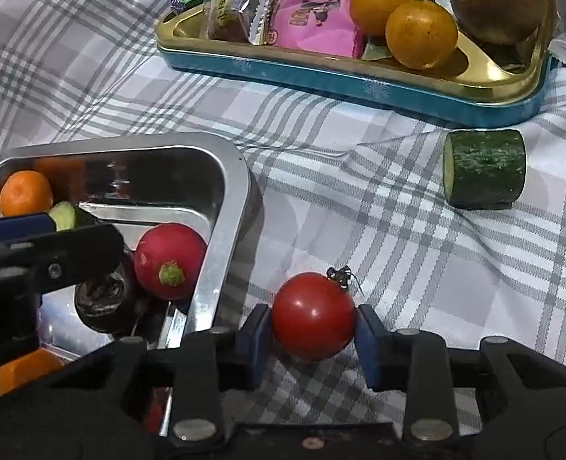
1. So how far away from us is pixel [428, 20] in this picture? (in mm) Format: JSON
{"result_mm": 170}
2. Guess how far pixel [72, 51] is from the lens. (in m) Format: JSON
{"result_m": 0.313}
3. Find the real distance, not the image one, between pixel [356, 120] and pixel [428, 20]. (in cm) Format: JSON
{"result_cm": 7.3}
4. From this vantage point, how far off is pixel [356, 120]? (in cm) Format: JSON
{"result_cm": 22.5}
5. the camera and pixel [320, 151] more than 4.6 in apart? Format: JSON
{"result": true}
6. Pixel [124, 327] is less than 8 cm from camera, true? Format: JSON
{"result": false}
